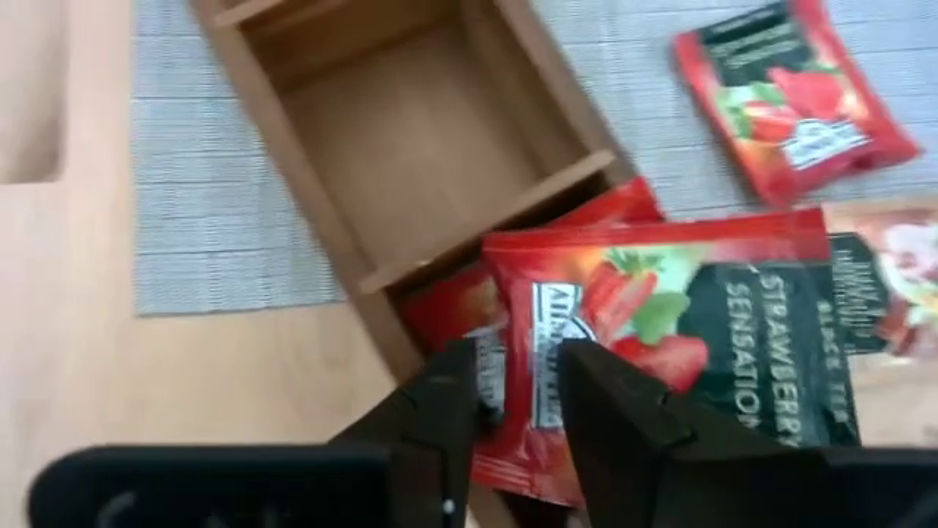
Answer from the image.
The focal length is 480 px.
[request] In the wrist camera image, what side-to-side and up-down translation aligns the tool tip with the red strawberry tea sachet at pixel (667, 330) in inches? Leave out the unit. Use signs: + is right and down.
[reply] (1.2, -0.3)
